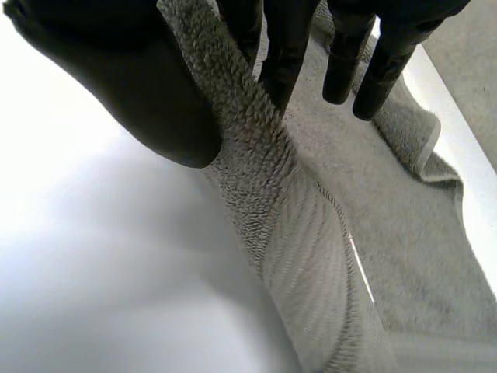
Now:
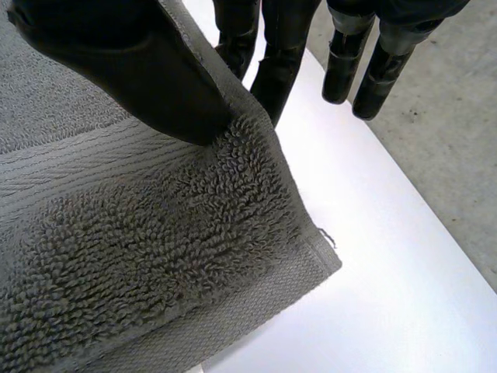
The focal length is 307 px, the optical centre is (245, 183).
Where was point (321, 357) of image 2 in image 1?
out of view
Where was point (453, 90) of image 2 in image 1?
out of view
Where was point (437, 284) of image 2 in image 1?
out of view
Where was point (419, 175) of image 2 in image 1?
out of view
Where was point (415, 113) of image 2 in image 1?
out of view
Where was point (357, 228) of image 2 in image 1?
out of view
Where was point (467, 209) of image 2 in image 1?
out of view
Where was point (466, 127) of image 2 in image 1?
out of view
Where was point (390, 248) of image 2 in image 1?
out of view
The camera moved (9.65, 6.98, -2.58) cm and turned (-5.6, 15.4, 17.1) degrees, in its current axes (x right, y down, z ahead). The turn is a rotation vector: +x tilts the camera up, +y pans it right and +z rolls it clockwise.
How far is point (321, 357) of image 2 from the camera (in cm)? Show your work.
Same point in image 1: out of view, so can't triangulate
Depth by eye ≈ 29.7 cm
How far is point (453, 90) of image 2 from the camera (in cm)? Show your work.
Same point in image 1: out of view, so can't triangulate
Depth by eye ≈ 49.9 cm
